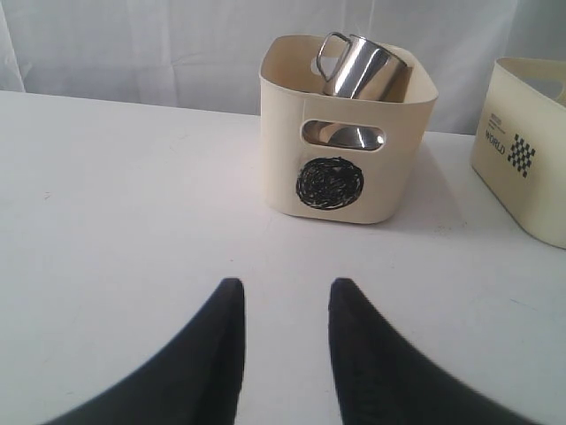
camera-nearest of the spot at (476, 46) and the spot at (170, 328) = the spot at (170, 328)
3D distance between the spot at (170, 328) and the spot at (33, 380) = 9.2 cm
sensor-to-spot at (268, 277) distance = 38.9 cm
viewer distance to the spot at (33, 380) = 28.6 cm
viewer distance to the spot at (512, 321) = 36.9 cm
